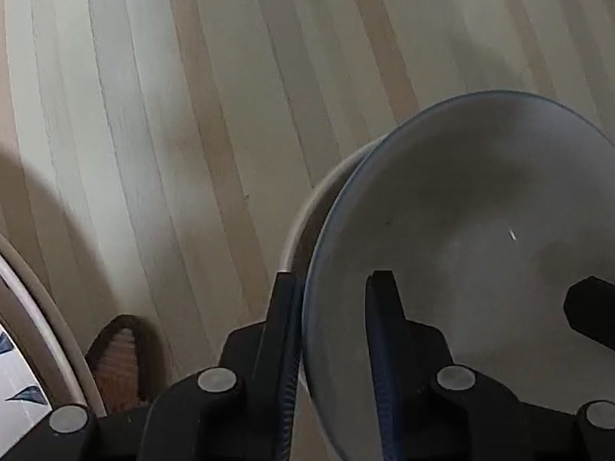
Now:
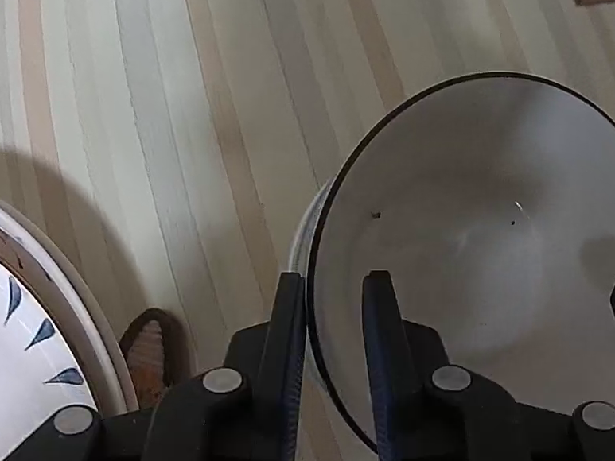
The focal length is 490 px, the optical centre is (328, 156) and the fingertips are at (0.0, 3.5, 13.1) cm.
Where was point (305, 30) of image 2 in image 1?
[298, 4]
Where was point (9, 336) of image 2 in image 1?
out of view
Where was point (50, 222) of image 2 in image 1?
[9, 219]
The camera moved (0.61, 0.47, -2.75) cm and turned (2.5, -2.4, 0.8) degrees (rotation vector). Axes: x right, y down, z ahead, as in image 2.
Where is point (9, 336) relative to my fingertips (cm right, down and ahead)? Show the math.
Same point in image 1: out of view, so can't triangulate
Estimated depth: about 17.7 cm
Right of the camera: about -14.5 cm
Down from the camera: about 8.2 cm
From the fingertips = (right, down, depth) - fingertips = (-14.5, 8.2, 17.7) - (0.0, 3.5, 13.1) = (-14.5, 4.7, 4.6) cm
Between the fingers? no
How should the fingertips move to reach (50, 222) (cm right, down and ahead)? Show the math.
Same point in image 1: (9, 219)
Lens distortion: too large to triangulate
Estimated depth: about 21.3 cm
Right of the camera: about -13.8 cm
Down from the camera: about 3.2 cm
From the fingertips = (right, down, depth) - fingertips = (-13.8, 3.2, 21.3) - (0.0, 3.5, 13.1) = (-13.8, -0.3, 8.2) cm
Between the fingers? no
